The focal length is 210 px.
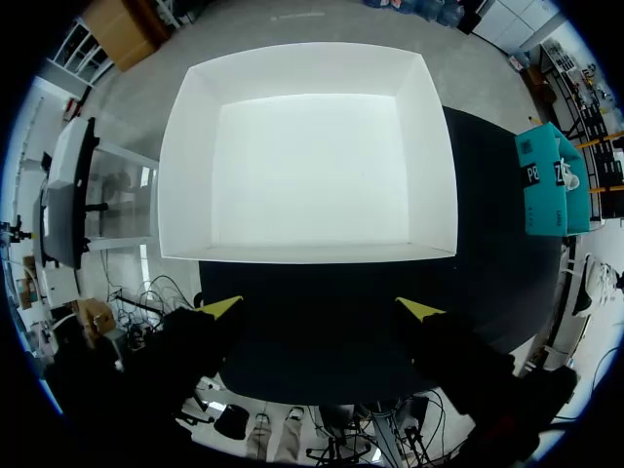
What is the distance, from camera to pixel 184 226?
0.877ft

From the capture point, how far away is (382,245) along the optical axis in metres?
0.341

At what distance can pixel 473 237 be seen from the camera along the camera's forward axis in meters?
0.349

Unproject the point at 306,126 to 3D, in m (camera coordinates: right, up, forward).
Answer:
(-0.018, 0.190, 0.345)

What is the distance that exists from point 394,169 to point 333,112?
0.156m

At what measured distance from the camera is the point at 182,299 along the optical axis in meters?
1.153

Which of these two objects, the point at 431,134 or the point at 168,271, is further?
the point at 168,271

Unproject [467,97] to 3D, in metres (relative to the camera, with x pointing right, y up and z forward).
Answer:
(1.205, 1.050, 1.044)

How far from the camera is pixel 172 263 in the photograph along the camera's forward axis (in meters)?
1.152

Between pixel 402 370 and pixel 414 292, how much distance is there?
200 millimetres

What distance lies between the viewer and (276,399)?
363 millimetres

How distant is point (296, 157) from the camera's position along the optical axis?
1.139 ft

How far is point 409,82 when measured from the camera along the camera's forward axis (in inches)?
10.50

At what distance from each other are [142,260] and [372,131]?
1.719m

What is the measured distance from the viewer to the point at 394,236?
1.144 ft

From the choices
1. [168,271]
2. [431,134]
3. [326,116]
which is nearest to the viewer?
[431,134]

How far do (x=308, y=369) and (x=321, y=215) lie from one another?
316 millimetres

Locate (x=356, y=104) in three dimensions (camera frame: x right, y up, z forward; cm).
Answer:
(7.8, 24.3, 34.3)

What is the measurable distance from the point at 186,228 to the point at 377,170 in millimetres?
335

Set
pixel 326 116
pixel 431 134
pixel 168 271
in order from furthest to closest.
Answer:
pixel 168 271 > pixel 326 116 > pixel 431 134

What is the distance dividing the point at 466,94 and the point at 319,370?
1962 mm

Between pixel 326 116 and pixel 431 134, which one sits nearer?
pixel 431 134

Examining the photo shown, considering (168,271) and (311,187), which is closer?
(311,187)
